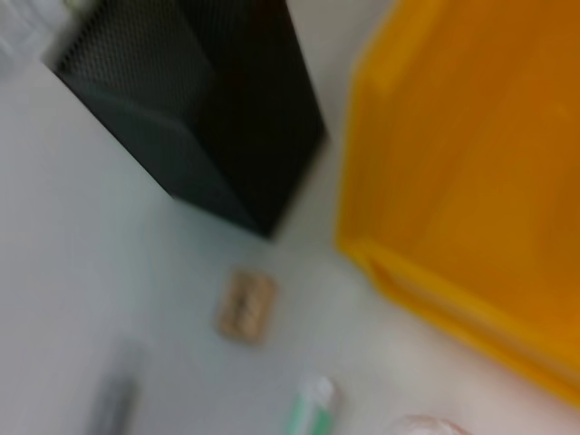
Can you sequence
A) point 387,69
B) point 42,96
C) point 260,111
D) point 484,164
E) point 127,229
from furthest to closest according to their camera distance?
1. point 42,96
2. point 127,229
3. point 484,164
4. point 260,111
5. point 387,69

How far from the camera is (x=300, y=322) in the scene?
0.286 meters

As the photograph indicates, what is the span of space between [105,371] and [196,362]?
0.053 m

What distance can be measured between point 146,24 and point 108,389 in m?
0.187

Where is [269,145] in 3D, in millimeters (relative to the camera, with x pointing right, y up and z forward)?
(-13, 36, 269)

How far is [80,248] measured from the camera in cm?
34.3

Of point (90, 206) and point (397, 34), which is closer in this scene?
point (397, 34)

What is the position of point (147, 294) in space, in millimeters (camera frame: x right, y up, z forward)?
(-85, -43, 316)

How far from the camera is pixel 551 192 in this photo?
28.2 cm

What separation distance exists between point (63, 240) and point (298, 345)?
6.71 inches

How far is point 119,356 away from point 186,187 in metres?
0.102

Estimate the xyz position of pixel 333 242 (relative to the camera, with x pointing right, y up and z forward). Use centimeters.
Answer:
(2.0, -1.3, 30.2)

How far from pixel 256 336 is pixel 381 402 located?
0.070 metres

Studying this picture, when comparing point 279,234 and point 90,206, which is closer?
point 279,234

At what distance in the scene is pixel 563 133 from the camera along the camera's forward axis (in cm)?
29.3

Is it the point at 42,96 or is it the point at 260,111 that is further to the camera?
the point at 42,96

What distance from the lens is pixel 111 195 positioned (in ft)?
1.168

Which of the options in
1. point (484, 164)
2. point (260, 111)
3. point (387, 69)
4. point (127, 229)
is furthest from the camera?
point (127, 229)

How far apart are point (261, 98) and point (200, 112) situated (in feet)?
0.130

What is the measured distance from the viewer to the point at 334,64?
1.168 feet

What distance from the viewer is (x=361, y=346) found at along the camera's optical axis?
0.894ft

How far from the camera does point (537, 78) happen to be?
0.298 meters

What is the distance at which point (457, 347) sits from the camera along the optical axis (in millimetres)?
261
